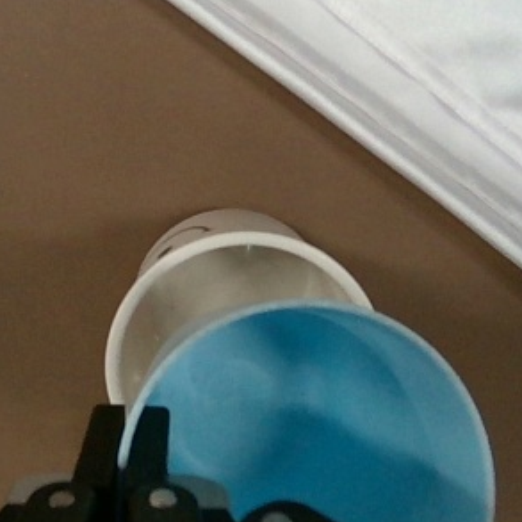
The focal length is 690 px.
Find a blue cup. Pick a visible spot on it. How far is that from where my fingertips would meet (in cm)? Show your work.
Where the fingertips would meet: pixel (129, 466), depth ≈ 16.4 cm
Blue cup: pixel (316, 403), depth ≈ 19.3 cm
Ahead = object depth - fingertip depth = 19.3 - 16.4 = 2.9 cm
Right of the fingertips ≈ 5.0 cm
Down from the fingertips ≈ -0.7 cm
Straight-line distance = √(ahead² + right² + down²) = √(2.9² + 5.0² + (-0.7)²) = 5.8 cm
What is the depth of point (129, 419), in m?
0.139
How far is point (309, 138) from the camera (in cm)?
30.5
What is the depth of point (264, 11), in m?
0.295
